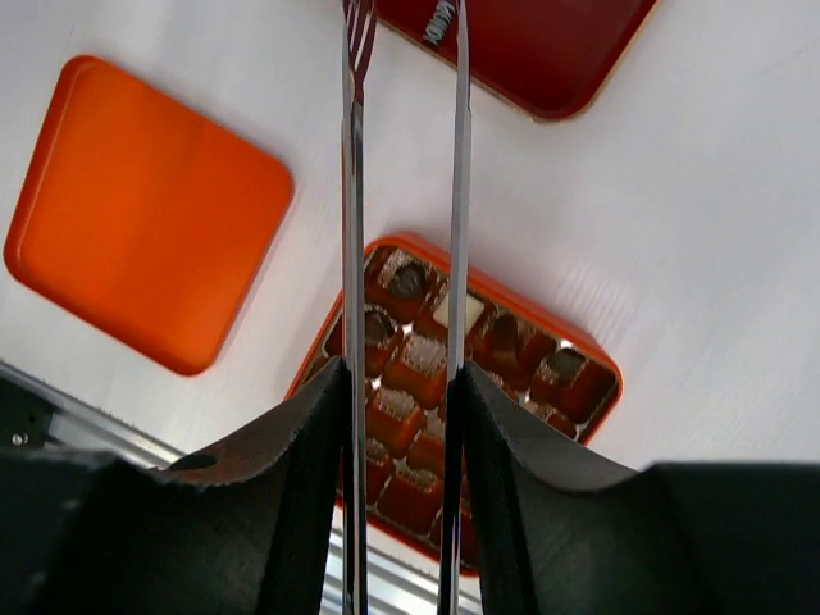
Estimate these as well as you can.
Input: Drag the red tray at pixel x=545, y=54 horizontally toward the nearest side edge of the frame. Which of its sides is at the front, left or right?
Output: right
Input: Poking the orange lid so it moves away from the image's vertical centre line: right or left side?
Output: right
